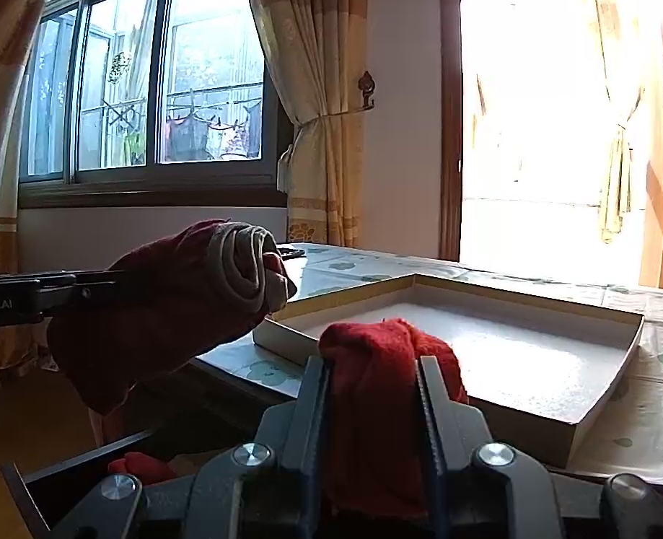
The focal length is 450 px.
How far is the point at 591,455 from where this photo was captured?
20.5 cm

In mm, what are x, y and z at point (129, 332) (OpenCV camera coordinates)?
(-100, 32, 202)

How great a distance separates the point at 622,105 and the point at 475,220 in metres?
1.335

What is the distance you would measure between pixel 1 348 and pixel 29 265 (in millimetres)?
428

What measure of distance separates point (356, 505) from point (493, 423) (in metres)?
0.147

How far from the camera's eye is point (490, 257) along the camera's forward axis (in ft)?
9.201

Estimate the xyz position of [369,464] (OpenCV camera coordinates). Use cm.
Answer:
(0.9, 4.8, 10.1)

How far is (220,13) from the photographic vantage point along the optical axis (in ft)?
4.881

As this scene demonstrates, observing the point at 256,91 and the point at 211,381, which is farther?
the point at 256,91

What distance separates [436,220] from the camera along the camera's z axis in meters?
1.353

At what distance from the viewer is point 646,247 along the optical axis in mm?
1321

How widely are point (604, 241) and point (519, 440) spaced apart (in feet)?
9.595

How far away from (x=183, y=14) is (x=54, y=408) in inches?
66.97

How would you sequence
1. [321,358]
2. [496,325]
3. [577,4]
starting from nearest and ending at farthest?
[321,358] → [496,325] → [577,4]

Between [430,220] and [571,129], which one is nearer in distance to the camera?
[430,220]

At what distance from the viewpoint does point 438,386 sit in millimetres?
95

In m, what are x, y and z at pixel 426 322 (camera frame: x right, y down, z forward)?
(0.099, 0.056, 0.454)

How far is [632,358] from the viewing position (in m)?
0.328

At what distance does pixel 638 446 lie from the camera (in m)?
0.204

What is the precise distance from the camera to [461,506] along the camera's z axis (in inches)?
2.66

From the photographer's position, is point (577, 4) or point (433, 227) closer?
point (433, 227)

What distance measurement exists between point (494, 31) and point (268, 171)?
6.890 feet

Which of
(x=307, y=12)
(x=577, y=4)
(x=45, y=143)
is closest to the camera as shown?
(x=307, y=12)
